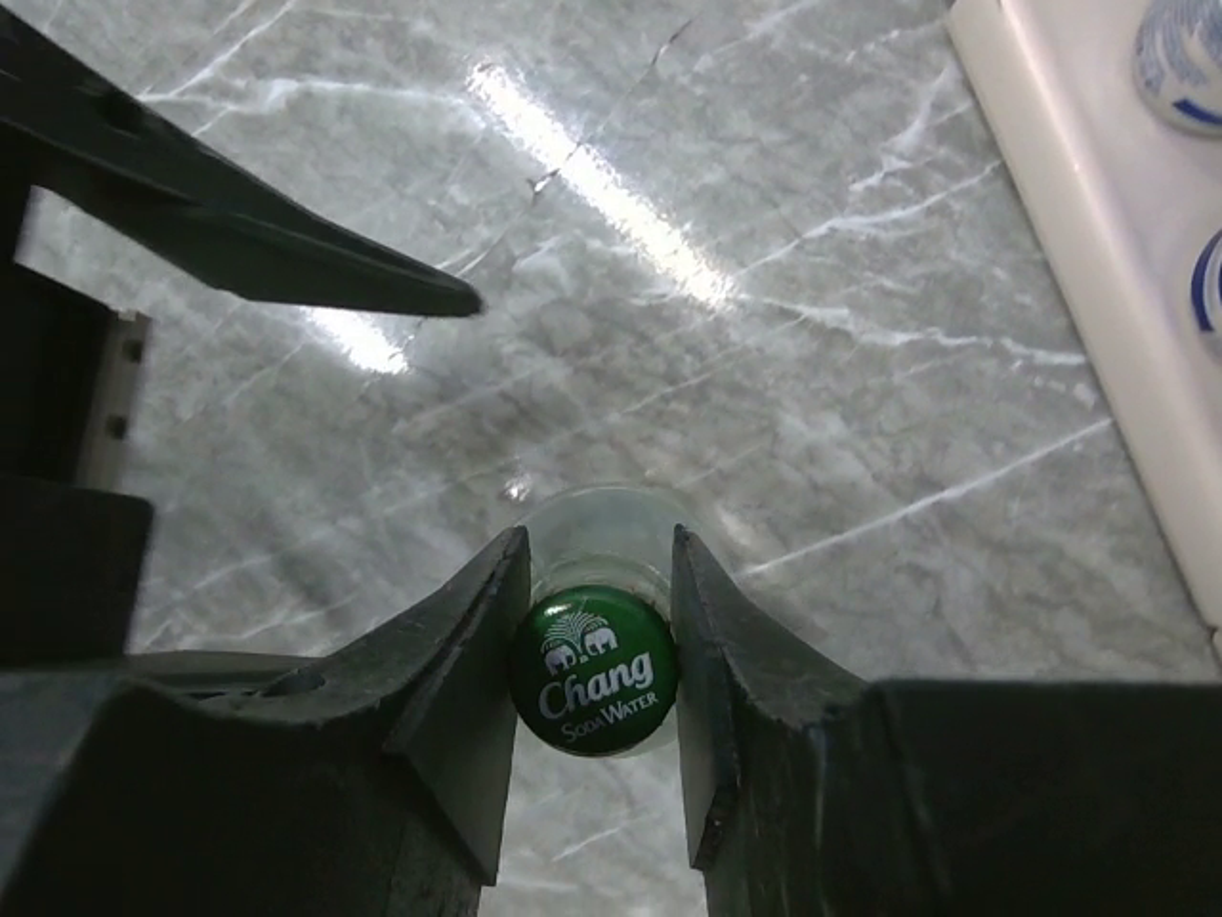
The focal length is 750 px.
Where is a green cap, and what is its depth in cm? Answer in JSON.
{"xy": [596, 660], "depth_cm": 8.5}
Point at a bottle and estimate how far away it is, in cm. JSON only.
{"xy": [1177, 56], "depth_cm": 21.1}
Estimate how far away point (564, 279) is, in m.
0.29
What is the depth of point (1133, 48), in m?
0.23
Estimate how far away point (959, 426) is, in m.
0.27
